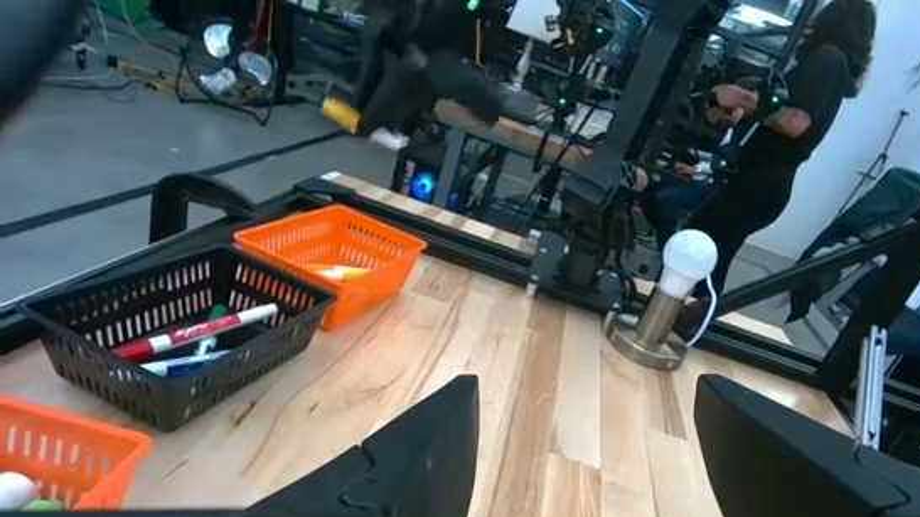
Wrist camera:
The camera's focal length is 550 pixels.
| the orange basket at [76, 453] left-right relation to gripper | left |
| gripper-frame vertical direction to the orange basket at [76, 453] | down |
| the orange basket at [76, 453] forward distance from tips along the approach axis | 12.1 cm |
